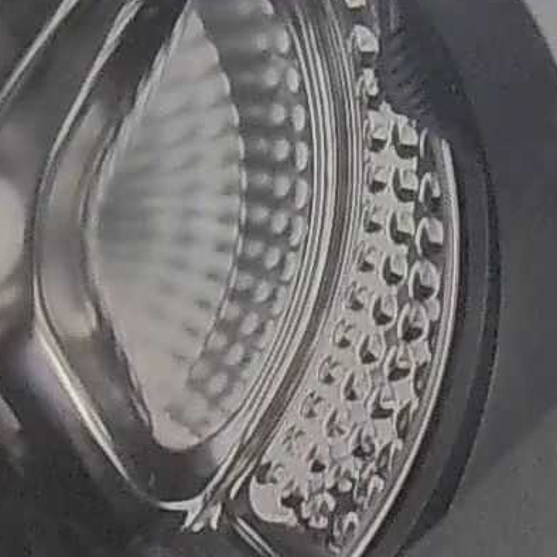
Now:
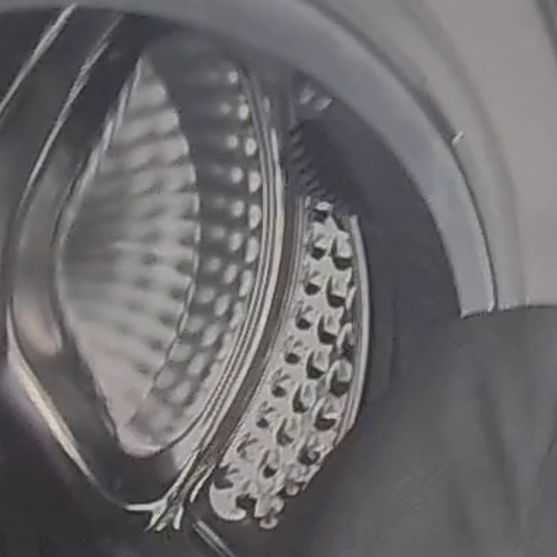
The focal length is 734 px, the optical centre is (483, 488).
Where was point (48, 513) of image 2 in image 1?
[75, 510]
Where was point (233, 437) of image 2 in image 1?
[277, 430]
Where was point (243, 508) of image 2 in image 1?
[290, 507]
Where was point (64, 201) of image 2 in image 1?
[99, 157]
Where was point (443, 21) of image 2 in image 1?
out of view
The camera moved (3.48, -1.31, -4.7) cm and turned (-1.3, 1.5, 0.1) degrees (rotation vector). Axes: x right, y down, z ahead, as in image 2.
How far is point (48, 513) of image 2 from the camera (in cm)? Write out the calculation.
Match in image 1: (75, 510)
Lens distortion: too large to triangulate
Depth ≈ 47.0 cm
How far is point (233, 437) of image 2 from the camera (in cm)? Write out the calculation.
Match in image 1: (277, 430)
Lens distortion: too large to triangulate
Depth ≈ 56.1 cm
